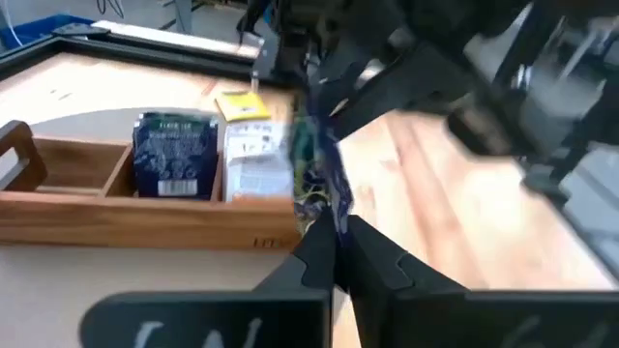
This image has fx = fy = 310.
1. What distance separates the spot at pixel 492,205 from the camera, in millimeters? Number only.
379
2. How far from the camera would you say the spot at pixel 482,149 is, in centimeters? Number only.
18.2
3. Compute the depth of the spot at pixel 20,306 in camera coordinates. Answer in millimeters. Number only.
198
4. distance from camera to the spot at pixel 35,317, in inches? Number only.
7.7
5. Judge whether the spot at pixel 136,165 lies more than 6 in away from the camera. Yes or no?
yes
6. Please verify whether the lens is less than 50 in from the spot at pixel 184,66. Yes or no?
yes
